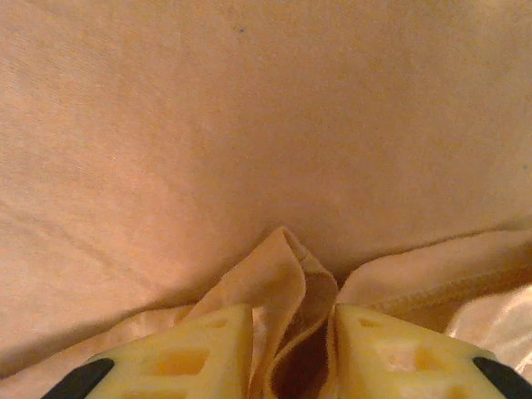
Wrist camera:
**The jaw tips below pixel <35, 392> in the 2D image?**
no

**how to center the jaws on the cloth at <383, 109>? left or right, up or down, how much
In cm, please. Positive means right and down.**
+2.4, -5.0

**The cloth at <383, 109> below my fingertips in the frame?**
no

